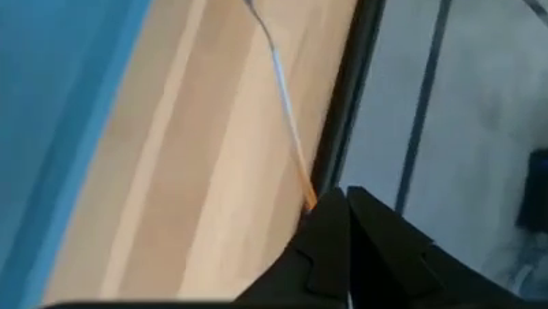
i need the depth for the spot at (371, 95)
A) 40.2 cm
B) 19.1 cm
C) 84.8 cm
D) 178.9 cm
D) 178.9 cm

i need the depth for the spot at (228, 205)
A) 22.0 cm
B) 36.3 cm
B) 36.3 cm

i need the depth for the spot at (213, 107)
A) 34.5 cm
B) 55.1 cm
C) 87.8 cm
A) 34.5 cm

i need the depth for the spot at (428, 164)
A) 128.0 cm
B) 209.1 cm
B) 209.1 cm

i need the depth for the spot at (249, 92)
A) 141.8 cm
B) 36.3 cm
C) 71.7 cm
B) 36.3 cm

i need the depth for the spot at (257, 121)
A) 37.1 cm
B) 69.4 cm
A) 37.1 cm

